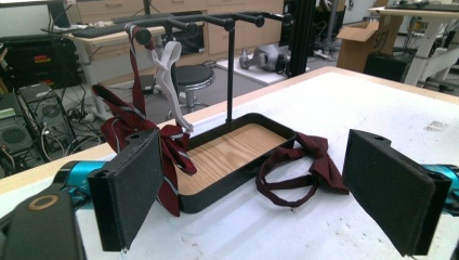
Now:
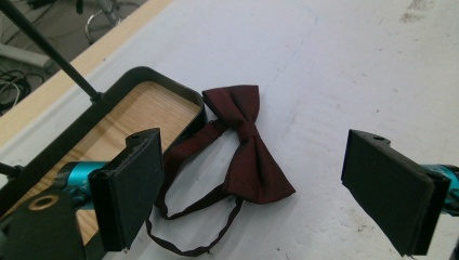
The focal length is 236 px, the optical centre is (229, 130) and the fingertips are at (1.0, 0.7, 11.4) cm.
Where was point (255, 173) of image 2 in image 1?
[328, 171]
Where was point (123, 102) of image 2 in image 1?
[240, 129]
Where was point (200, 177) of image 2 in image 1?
[287, 174]
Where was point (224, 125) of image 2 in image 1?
[305, 151]
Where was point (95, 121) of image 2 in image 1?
[221, 134]
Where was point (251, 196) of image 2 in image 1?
[326, 178]
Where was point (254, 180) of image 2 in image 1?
[328, 173]
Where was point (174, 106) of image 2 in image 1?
[272, 137]
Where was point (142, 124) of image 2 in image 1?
[251, 140]
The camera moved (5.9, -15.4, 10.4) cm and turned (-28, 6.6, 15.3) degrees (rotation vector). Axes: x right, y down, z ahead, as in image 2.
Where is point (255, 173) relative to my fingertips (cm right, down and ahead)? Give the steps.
Match in image 1: (328, 171)
Lens distortion: small
Corrected for the turn = (328, 171) rotated by (28, -6.6, -15.3) degrees = (294, 29)
Shift in y = 29 - 173 = -144 px
Pixels from centre = 29 - 130 = -101 px
Depth = (focal length × move down - pixels from centre × move ahead) / shift = (236 × (-15.4) - (-101) × 10.4) / (-144) = (-3634.4 - (-1050.4)) / (-144) = -2584 / (-144) = 17.9 cm
Right of the camera = (x - centre x) × depth / focal length = (255 - 229) × 17.9 / 236 = 2.0 cm
Down from the camera = (y - centre y) × depth / focal length = (173 - 130) × 17.9 / 236 = 3.3 cm
From the fingertips = (right, down, depth) - fingertips = (2.0, 3.3, 17.9) - (1.0, 0.7, 11.4) = (1.0, 2.6, 6.5) cm
Would the fingertips close on that exact spot? no
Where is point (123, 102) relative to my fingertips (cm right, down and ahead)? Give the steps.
Match in image 1: (240, 129)
Lens distortion: small
Corrected for the turn = (240, 129) rotated by (28, -6.6, -15.3) degrees = (194, 5)
Shift in y = 5 - 102 = -97 px
Pixels from centre = 5 - 130 = -125 px
Depth = (focal length × move down - pixels from centre × move ahead) / shift = (236 × (-15.4) - (-125) × 10.4) / (-97) = (-3634.4 - (-1300)) / (-97) = -2334.4 / (-97) = 24.1 cm
Right of the camera = (x - centre x) × depth / focal length = (123 - 229) × 24.1 / 236 = -10.8 cm
Down from the camera = (y - centre y) × depth / focal length = (102 - 130) × 24.1 / 236 = -2.9 cm
From the fingertips = (right, down, depth) - fingertips = (-10.8, -2.9, 24.1) - (1.0, 0.7, 11.4) = (-11.8, -3.6, 12.7) cm
Would the fingertips close on that exact spot? no
